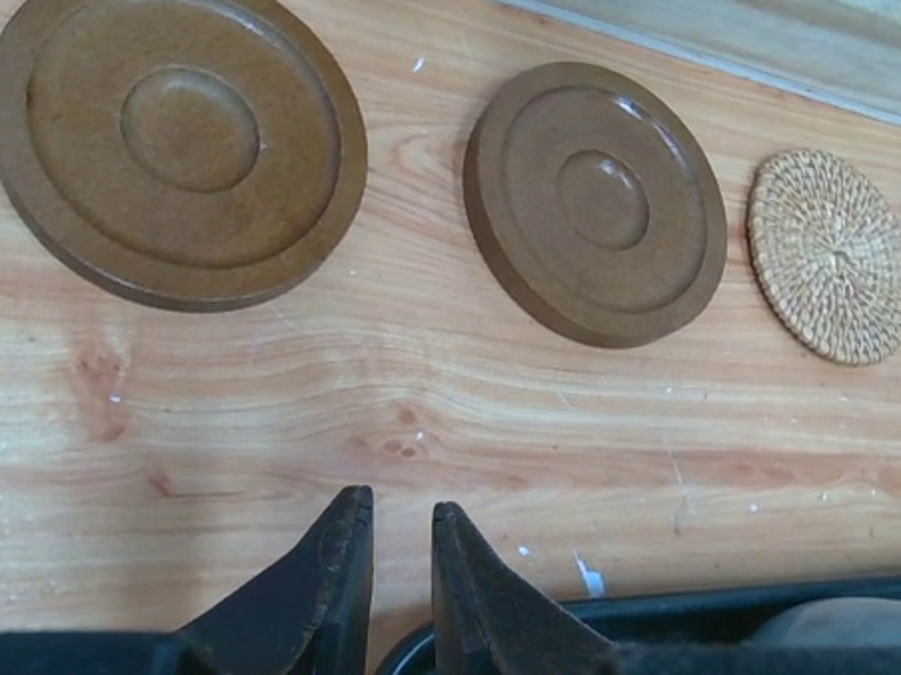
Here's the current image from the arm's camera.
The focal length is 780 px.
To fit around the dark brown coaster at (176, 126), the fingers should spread 10.7 centimeters.
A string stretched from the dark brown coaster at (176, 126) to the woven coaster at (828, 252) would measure 27.1 centimeters.
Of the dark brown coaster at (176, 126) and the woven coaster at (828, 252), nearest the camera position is the dark brown coaster.
